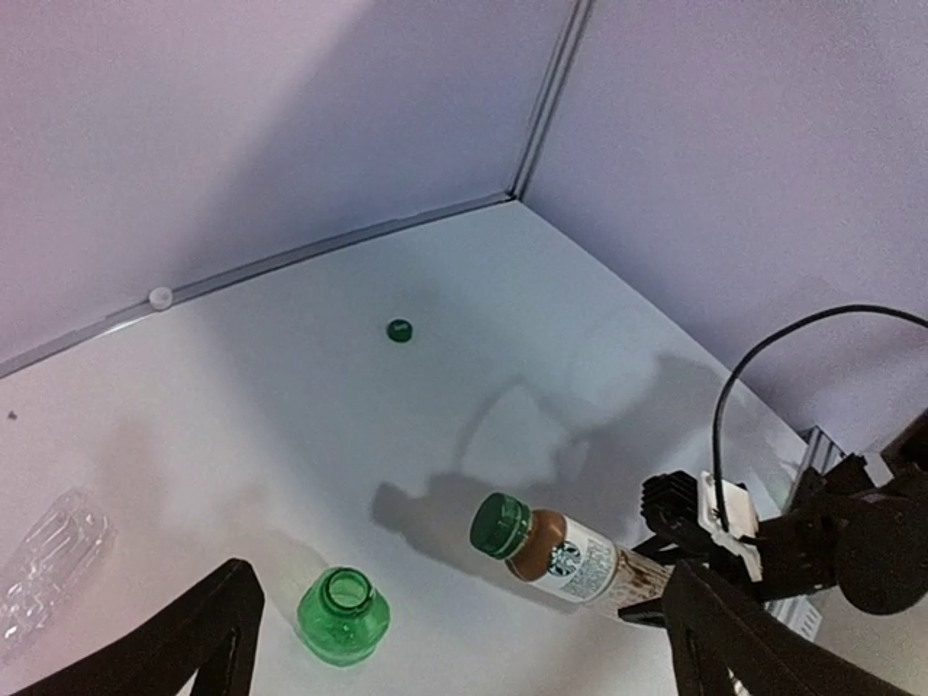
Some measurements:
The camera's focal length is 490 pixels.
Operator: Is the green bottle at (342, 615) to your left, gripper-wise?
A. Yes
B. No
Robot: A.
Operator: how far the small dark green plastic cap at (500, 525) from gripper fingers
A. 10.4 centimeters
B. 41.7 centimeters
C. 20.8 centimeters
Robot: C.
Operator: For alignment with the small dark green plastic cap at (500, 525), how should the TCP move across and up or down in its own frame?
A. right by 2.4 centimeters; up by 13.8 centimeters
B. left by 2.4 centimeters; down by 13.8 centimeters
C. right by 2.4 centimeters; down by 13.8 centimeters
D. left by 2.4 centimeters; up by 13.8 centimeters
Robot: C.
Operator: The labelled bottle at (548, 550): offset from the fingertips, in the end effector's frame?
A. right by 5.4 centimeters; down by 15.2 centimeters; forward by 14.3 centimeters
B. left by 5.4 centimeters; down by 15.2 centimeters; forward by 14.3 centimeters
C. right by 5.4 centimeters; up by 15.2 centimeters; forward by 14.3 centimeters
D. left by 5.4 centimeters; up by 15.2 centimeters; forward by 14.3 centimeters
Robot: A.
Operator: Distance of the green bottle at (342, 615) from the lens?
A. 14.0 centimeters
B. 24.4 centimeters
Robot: B.
